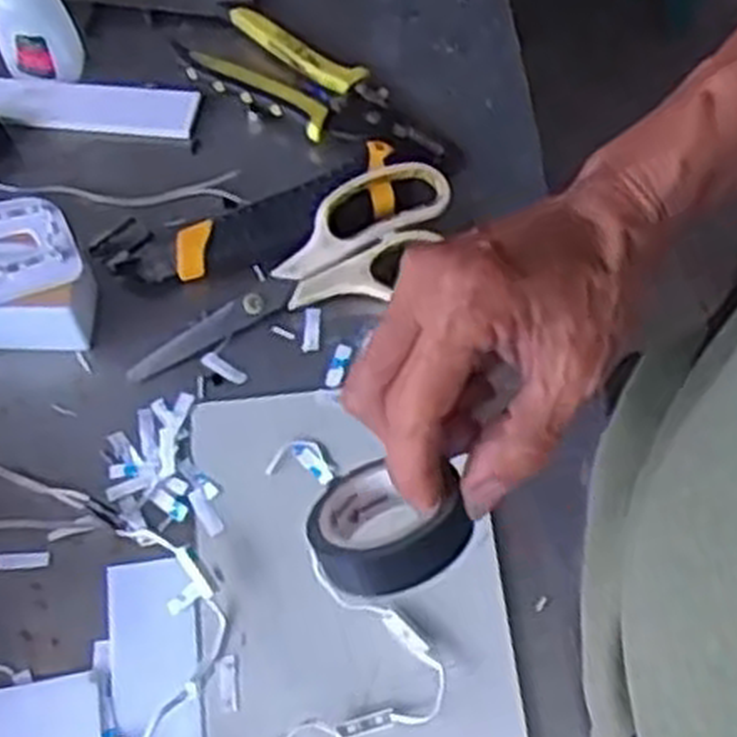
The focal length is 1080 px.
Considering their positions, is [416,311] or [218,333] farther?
[218,333]

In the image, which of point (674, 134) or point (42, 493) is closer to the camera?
point (674, 134)

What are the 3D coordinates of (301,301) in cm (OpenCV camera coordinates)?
(-3.4, -3.5, 56.9)

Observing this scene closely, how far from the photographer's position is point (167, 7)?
66.5 centimetres

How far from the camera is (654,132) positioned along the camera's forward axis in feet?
1.311

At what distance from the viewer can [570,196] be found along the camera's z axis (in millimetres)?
394

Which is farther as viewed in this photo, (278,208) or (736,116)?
(278,208)

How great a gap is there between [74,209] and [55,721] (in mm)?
270

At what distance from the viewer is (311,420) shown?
21.23 inches

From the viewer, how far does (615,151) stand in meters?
0.403

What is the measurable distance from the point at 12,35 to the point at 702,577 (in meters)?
0.490

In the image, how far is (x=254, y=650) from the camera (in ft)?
1.597

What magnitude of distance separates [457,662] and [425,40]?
1.242ft

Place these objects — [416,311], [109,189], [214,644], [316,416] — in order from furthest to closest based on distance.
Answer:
[109,189], [316,416], [214,644], [416,311]

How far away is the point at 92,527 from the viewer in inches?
20.30

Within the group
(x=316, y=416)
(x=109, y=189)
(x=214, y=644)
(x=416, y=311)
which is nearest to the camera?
(x=416, y=311)

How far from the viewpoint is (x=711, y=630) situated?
294 millimetres

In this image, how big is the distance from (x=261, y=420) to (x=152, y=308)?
92mm

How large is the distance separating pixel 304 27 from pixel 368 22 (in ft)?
0.138

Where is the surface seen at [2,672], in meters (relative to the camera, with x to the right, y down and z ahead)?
(-0.162, 0.135, 0.488)

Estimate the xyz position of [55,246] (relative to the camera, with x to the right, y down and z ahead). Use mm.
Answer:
(-150, -59, 537)

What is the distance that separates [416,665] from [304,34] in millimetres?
373

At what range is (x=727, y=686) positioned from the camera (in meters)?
0.287
